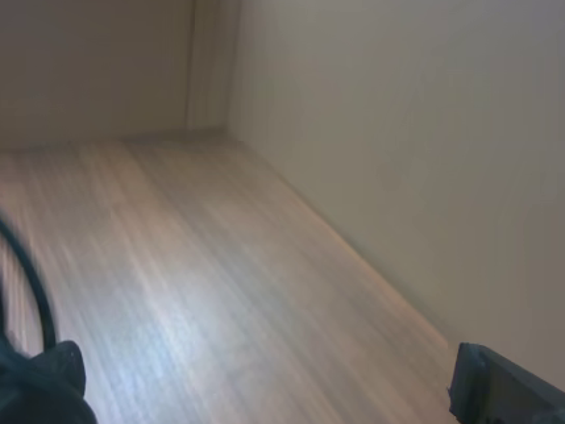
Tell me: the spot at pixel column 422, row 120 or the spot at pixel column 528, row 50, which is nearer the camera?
the spot at pixel column 528, row 50
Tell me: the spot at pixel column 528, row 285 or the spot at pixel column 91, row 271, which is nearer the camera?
the spot at pixel column 528, row 285
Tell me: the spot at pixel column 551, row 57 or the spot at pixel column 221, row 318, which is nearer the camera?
the spot at pixel column 551, row 57
